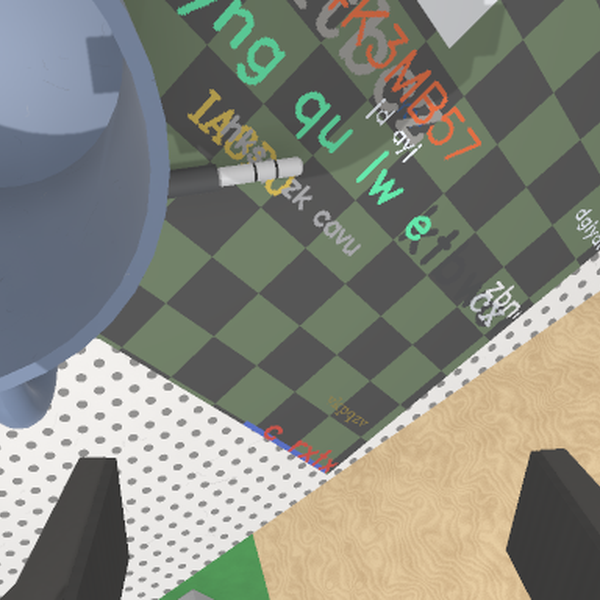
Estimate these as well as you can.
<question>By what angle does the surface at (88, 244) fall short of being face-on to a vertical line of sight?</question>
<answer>90°</answer>
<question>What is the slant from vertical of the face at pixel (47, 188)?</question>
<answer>0°</answer>
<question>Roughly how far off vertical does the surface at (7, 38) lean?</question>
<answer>90°</answer>
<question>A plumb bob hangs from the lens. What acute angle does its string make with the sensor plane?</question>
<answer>53°</answer>
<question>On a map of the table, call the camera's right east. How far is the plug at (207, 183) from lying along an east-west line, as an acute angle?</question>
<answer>1°</answer>
